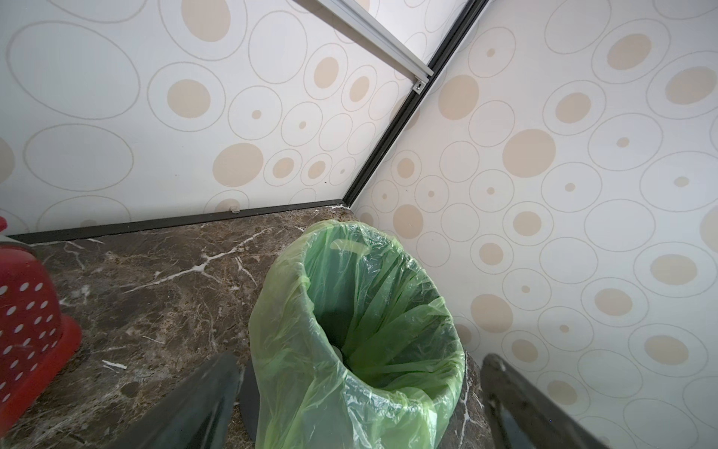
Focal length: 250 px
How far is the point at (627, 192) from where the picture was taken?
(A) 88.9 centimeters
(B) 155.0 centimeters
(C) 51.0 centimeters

C

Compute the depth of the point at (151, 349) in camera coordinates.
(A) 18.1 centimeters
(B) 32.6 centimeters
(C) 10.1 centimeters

B

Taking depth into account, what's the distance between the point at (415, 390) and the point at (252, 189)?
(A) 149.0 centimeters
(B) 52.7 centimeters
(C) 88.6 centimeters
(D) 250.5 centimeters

B

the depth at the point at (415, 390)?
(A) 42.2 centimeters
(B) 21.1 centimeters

B

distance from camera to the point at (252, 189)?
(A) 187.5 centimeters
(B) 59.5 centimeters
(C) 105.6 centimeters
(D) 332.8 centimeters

B

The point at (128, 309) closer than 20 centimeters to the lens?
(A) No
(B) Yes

A

